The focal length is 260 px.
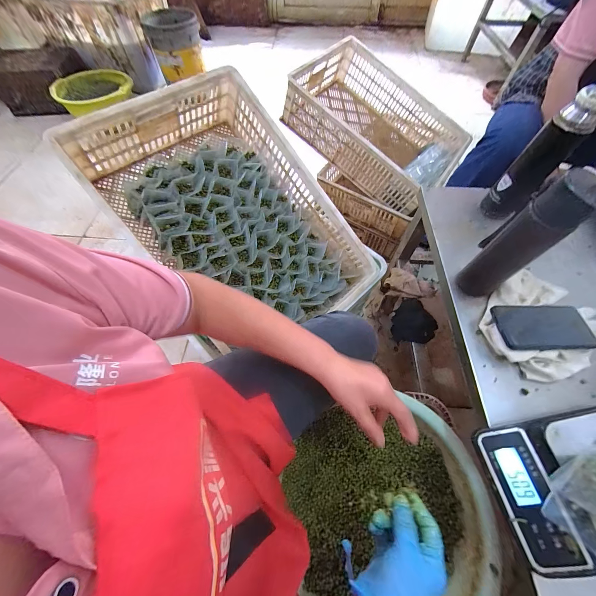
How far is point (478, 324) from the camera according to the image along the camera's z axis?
459 millimetres

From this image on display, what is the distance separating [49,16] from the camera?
1.39m

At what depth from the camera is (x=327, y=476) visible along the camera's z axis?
19.01 inches

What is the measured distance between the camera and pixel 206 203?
609 millimetres

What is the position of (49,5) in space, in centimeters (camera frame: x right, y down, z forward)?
(-130.9, -154.6, 134.9)

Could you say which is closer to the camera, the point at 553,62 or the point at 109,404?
the point at 109,404

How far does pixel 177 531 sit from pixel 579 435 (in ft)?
1.56

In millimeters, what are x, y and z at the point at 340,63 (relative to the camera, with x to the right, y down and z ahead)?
(182, -999, 1088)

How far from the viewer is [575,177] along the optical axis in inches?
12.21

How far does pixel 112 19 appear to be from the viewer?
1316 millimetres

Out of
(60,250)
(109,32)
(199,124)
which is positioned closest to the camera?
(60,250)

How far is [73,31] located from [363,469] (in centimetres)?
244.9

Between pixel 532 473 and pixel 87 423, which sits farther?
pixel 532 473

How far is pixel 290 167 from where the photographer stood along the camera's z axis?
0.69 meters

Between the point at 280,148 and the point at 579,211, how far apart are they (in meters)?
0.61

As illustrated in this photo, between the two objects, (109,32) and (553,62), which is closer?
(553,62)

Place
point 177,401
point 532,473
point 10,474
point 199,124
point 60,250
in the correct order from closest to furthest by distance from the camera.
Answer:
point 10,474
point 60,250
point 177,401
point 532,473
point 199,124

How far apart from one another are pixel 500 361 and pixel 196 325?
498 millimetres

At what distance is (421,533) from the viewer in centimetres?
29.5

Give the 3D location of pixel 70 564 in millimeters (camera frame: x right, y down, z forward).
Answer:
(-128, 150, 144)

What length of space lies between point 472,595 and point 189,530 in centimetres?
47.7

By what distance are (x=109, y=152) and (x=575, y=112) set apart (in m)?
0.92

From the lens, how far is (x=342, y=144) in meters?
0.94
